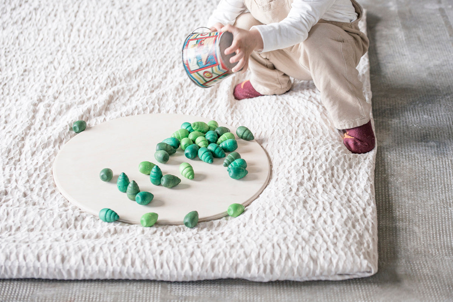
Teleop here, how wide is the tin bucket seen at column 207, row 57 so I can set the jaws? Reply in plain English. roughly 9.9 centimeters
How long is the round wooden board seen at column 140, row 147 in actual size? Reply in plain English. Maybe 37.7 centimeters.
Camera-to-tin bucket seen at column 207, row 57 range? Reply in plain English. Approximately 102.0 centimeters.
